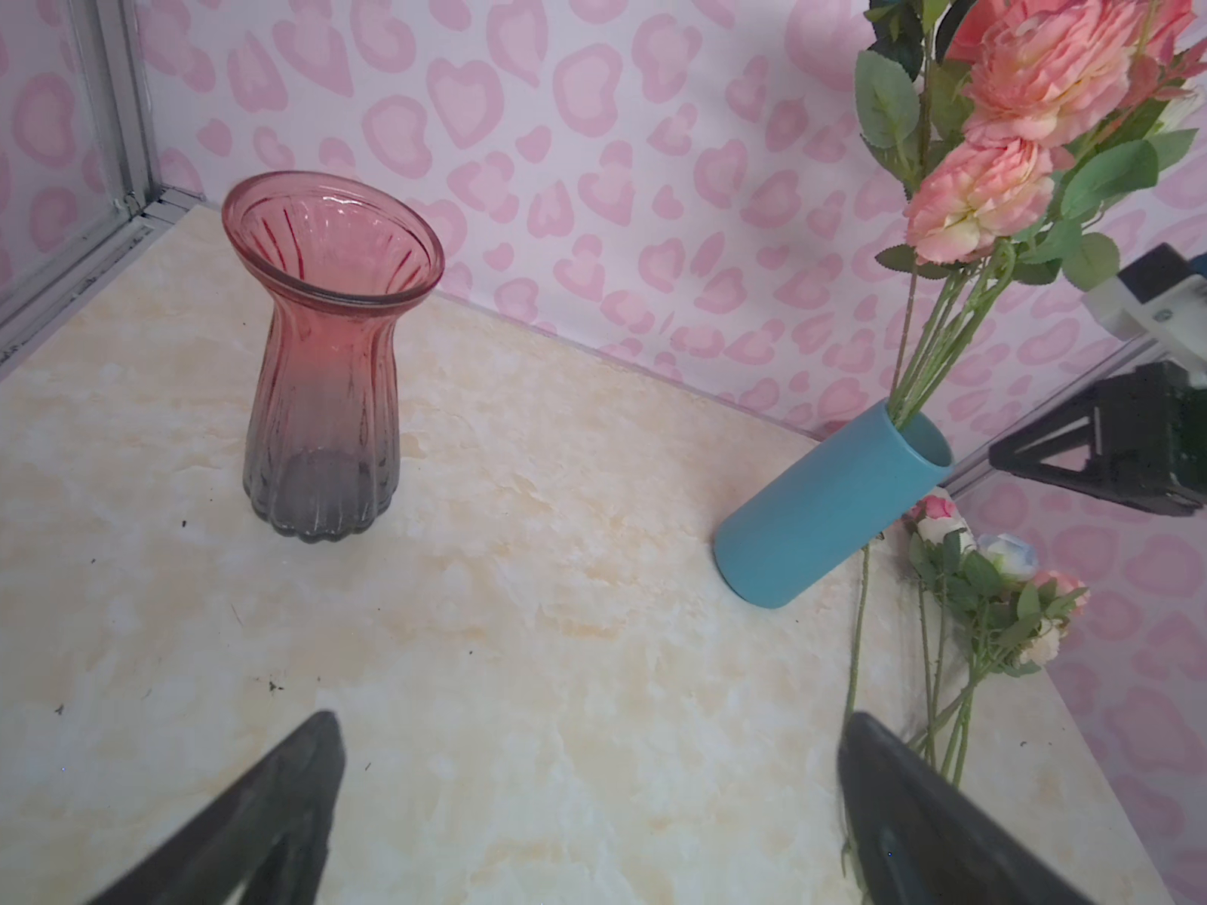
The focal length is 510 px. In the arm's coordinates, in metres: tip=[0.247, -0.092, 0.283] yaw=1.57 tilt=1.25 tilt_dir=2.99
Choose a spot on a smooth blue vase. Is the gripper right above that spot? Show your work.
Smooth blue vase: pixel (873, 466)
Where the gripper would land: (369, 891)
Gap right in the picture ≈ 0.287 m
Gap up in the picture ≈ 0.231 m
Picture right, in the arm's axes = (cos(yaw), sin(yaw)) = (cos(1.57), sin(1.57)) = (0.001, 1.000)
Picture up, in the arm's axes = (-sin(yaw), cos(yaw)) = (-1.000, 0.001)
Move = gap right × picture right + gap up × picture up = 0.287 × (0.001, 1.000) + 0.231 × (-1.000, 0.001) = (-0.231, 0.287) m
New position = tip + move = (0.247, -0.092) + (-0.231, 0.287) = (0.016, 0.195) m
Length of the move = √((-0.231)² + 0.287²) = 0.368 m
Lined up (within 0.02 m)? 0.368 ≥ 0.02, so no
